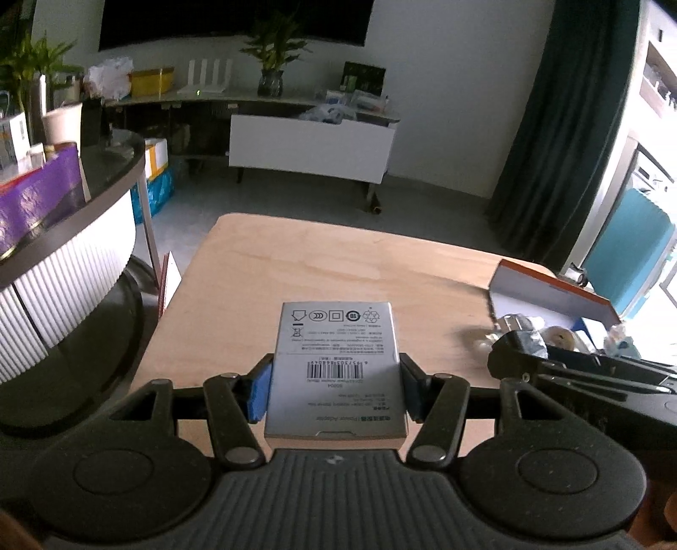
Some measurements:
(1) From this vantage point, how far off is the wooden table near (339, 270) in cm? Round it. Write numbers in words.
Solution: Thirty-seven centimetres.
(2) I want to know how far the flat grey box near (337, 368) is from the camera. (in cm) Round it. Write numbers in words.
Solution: Thirteen centimetres.
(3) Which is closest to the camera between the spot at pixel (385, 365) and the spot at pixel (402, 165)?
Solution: The spot at pixel (385, 365).
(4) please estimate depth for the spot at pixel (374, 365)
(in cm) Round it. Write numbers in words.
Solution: Thirteen centimetres.
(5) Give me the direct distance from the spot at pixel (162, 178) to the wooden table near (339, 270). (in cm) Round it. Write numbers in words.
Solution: One hundred five centimetres.
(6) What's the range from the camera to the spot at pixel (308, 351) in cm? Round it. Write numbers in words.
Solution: Fourteen centimetres.
